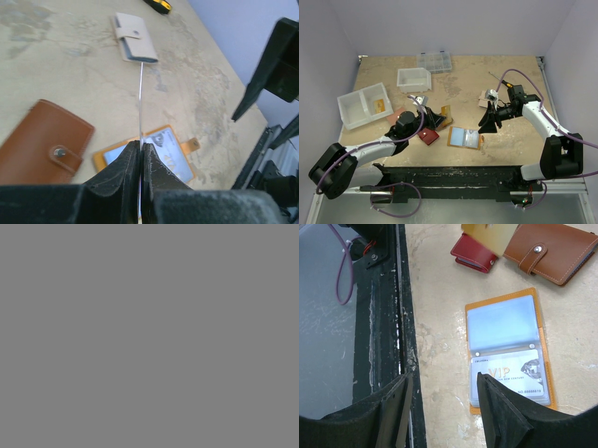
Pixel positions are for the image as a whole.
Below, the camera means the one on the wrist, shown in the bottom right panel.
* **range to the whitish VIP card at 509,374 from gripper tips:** 139 millimetres
